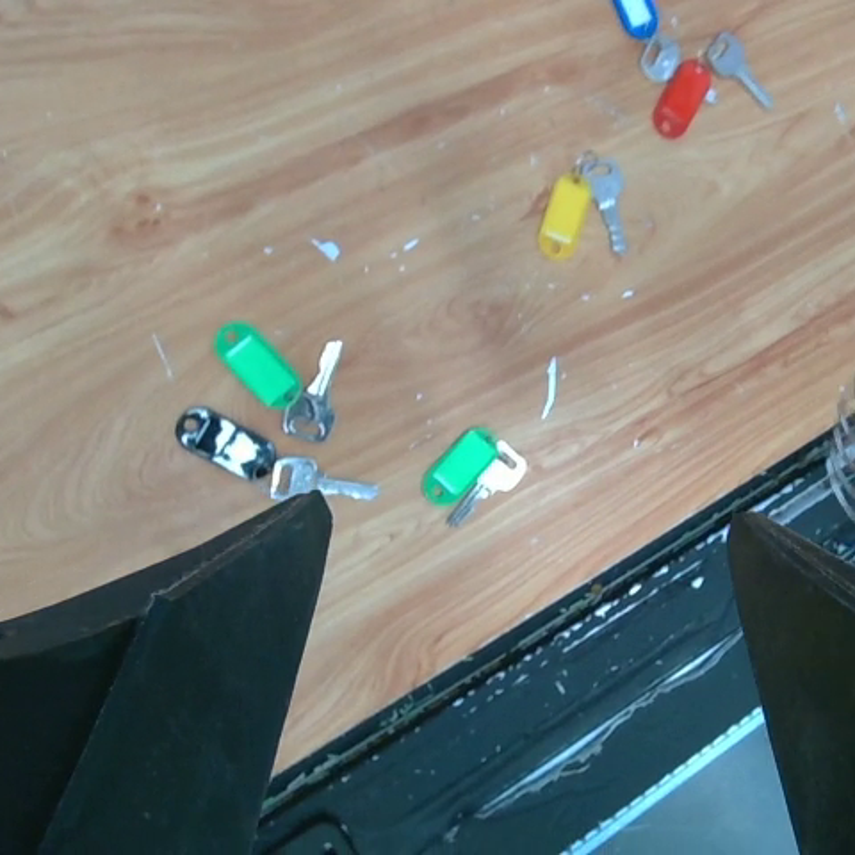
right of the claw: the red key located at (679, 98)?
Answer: Yes
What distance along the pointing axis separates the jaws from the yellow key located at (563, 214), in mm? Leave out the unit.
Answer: 255
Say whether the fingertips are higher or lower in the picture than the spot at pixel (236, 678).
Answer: Higher
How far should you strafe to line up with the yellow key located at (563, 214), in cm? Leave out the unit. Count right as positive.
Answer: 1.5
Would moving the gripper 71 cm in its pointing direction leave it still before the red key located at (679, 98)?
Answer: No
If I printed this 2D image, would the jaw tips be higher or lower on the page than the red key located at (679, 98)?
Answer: Lower
